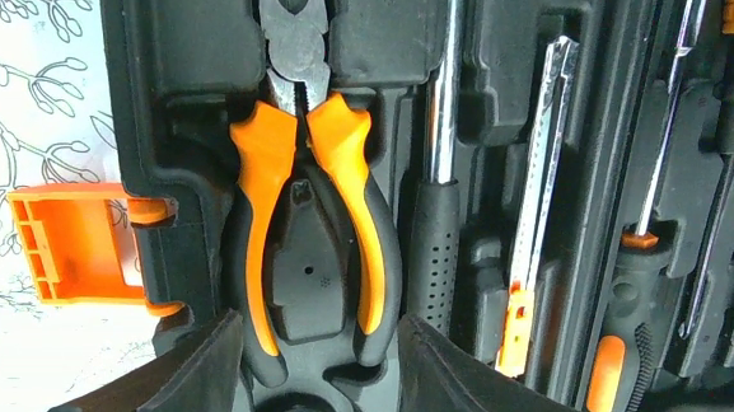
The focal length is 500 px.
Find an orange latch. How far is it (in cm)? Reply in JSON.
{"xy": [74, 247], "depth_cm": 15.1}
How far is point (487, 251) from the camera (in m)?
0.175
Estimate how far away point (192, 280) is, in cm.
13.6
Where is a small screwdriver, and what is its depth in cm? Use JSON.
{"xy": [622, 368], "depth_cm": 20.2}
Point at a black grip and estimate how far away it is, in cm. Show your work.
Location: (435, 223)
Edge pixels: (410, 256), (457, 259)
Apparent size = sqrt((457 - 410)^2 + (259 - 256)^2) = 47 px
True size: about 1.6 cm
Depth = focal length * true size / apparent size = 500 * 1.6 / 47 = 17.0 cm
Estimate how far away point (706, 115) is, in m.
0.182
